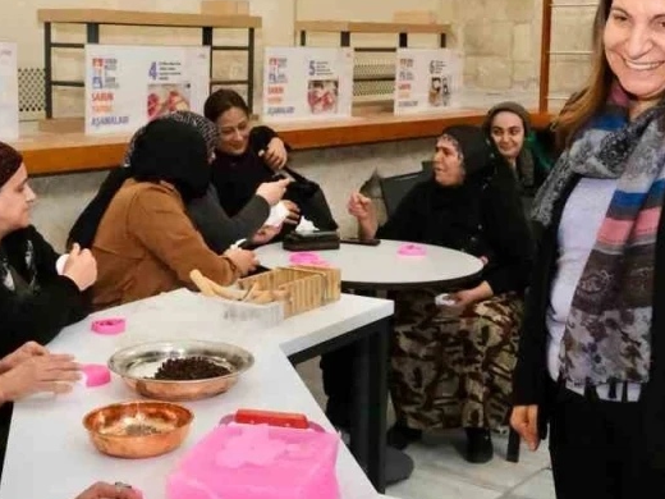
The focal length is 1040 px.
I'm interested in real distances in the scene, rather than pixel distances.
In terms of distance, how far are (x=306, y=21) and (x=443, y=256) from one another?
321 cm

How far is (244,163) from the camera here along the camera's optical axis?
4700 millimetres

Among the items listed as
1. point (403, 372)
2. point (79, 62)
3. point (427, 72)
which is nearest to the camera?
point (403, 372)

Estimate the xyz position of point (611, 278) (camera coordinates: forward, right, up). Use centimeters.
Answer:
(153, 40, -4)

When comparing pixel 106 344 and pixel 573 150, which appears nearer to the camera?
pixel 573 150

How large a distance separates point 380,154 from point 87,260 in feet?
13.3

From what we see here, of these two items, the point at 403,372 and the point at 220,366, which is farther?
the point at 403,372

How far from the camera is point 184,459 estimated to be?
5.02ft

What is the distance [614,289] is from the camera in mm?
1537

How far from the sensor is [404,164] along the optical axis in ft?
22.1

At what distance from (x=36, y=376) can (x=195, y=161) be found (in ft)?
4.26

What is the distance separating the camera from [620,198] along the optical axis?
1.52 meters

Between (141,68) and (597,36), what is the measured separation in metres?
3.33

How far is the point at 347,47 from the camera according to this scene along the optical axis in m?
6.03

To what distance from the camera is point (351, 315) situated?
2.58 m

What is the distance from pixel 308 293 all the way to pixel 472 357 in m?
1.12

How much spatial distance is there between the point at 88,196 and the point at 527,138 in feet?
7.32

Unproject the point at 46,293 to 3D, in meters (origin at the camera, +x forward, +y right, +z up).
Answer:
(2.43, -0.68, -0.10)

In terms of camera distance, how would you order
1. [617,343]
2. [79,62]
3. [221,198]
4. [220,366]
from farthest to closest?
[79,62] > [221,198] > [220,366] > [617,343]

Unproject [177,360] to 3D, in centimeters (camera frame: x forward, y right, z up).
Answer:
(206, -31, -22)

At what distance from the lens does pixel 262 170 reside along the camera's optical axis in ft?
15.6

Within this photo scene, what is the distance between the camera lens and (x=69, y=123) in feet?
17.0

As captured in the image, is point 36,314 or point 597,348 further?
point 36,314
